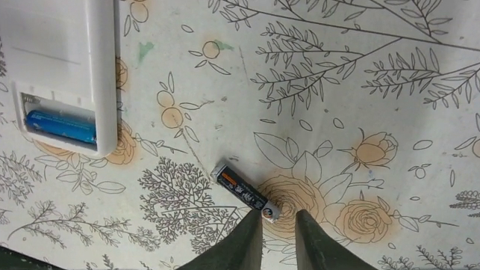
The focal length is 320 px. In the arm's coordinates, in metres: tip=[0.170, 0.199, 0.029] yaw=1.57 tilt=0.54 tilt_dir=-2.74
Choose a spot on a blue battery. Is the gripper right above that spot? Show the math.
Blue battery: pixel (56, 124)
Where the gripper would land: (290, 193)
Offset right in the picture ≈ -0.126 m
Offset up in the picture ≈ 0.035 m
Picture right, in the arm's axes = (cos(yaw), sin(yaw)) = (cos(1.57), sin(1.57)) = (0.001, 1.000)
Picture up, in the arm's axes = (-sin(yaw), cos(yaw)) = (-1.000, 0.001)
Move = offset right × picture right + offset up × picture up = -0.126 × (0.001, 1.000) + 0.035 × (-1.000, 0.001) = (-0.035, -0.126) m
New position = tip + move = (0.170, 0.199) + (-0.035, -0.126) = (0.135, 0.073) m
Length of the move = √((-0.035)² + (-0.126)²) = 0.131 m
Lined up (within 0.02 m)? 0.131 ≥ 0.02, so no
